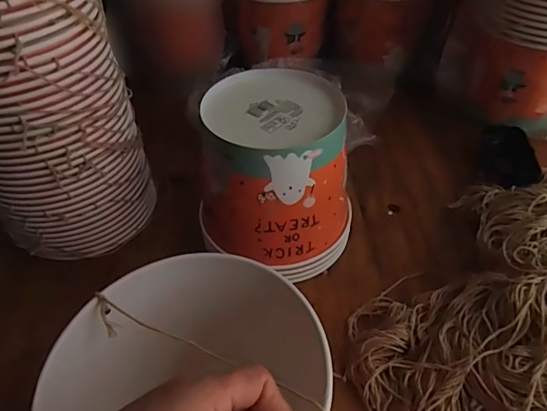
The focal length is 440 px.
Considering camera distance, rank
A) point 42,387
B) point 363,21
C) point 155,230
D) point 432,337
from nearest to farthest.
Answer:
point 42,387
point 432,337
point 155,230
point 363,21

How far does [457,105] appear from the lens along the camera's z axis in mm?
621

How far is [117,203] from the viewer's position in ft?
1.502

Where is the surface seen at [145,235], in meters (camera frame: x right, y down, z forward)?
(-0.145, 0.034, 0.500)

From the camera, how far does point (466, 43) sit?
60.4 cm

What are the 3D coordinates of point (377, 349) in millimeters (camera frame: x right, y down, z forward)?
(88, 122, 375)

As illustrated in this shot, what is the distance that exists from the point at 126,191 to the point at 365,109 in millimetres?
349

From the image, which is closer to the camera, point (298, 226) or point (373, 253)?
point (298, 226)

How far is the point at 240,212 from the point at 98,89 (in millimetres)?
163

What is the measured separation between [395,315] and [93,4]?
1.210 feet

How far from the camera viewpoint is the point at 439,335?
369mm

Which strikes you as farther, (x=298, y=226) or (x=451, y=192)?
(x=451, y=192)

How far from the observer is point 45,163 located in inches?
15.04

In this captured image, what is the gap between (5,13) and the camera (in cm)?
29.2

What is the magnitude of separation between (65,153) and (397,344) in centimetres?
33.0

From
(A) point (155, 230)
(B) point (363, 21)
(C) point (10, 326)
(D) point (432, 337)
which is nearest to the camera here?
(D) point (432, 337)

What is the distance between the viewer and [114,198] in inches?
17.77

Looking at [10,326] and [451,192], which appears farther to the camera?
[451,192]

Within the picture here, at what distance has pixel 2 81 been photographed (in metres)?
0.323

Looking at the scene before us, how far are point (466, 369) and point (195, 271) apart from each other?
0.220 metres

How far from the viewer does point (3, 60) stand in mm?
316

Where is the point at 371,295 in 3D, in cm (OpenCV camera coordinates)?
(9.8, 9.0, 43.7)

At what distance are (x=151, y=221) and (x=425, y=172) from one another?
0.343 metres
